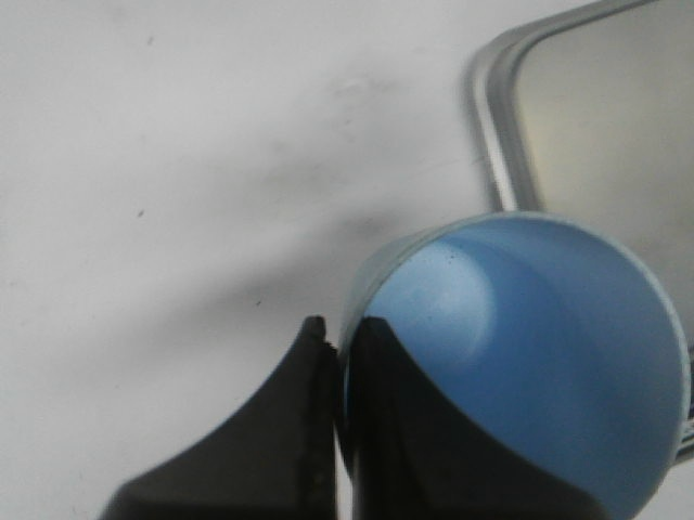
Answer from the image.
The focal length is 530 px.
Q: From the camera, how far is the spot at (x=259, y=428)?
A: It's 0.07 m away.
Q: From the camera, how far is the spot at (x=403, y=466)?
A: It's 0.07 m away.
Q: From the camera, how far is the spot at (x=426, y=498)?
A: It's 0.06 m away.
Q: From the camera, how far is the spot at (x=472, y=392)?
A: It's 0.17 m away.
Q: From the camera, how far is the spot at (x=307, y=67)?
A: It's 0.23 m away.
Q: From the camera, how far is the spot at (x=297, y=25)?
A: It's 0.23 m away.
